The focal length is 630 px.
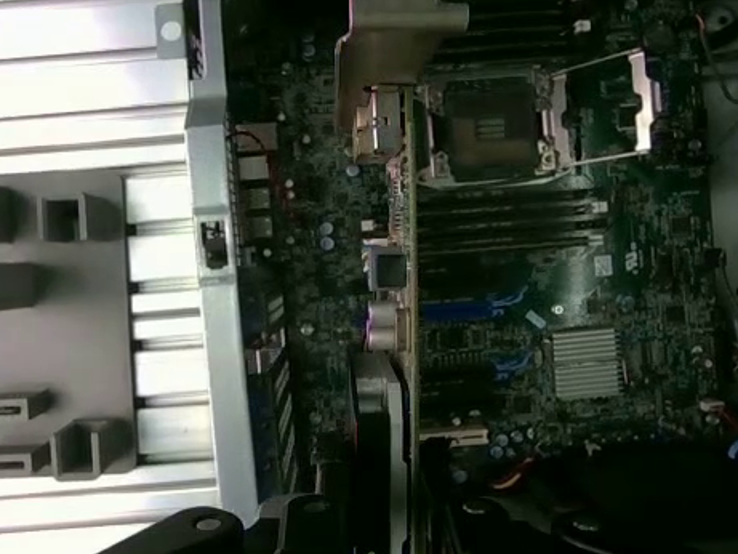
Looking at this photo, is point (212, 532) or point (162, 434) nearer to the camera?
point (212, 532)

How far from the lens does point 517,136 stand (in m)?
0.415

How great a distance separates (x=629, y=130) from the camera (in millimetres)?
419

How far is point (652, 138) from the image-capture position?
368mm

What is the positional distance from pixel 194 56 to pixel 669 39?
0.313 metres

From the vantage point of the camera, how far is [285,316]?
41.0 centimetres

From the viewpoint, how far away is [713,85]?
42.4cm

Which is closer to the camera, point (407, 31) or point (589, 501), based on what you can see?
point (407, 31)

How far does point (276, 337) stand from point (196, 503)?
167mm

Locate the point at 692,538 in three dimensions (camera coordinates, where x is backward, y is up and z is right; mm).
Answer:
(-299, -123, 151)

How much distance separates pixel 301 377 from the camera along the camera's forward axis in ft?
1.363

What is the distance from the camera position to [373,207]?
1.330ft

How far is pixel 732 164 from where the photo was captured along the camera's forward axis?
1.425 feet

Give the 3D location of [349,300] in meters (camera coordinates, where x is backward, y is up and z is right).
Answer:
(-0.415, -0.015, -0.013)

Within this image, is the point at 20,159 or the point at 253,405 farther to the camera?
the point at 20,159

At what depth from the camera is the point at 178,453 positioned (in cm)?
43.3

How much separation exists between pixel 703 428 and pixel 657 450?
0.047 metres

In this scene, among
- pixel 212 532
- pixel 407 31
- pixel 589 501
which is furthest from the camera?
pixel 589 501

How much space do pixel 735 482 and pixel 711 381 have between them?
0.098 metres

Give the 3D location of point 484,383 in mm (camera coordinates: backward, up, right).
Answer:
(-420, -70, 76)

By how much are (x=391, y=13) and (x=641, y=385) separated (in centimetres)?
36.9

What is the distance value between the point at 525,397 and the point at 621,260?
111 millimetres

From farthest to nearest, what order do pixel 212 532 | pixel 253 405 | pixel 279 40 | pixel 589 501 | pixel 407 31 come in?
pixel 279 40 → pixel 589 501 → pixel 253 405 → pixel 407 31 → pixel 212 532
